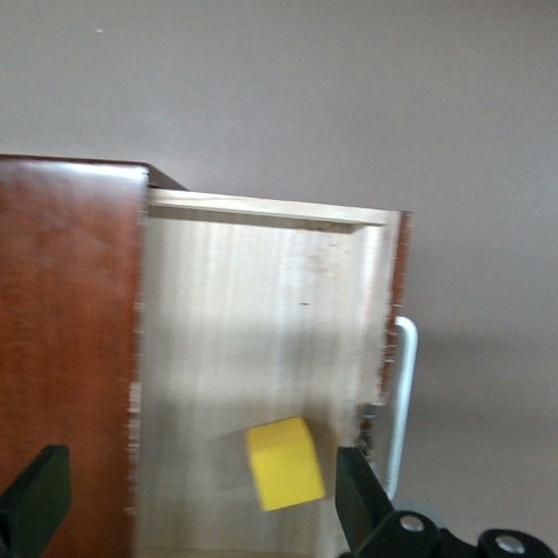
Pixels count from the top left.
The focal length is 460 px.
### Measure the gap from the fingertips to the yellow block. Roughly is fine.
205 mm

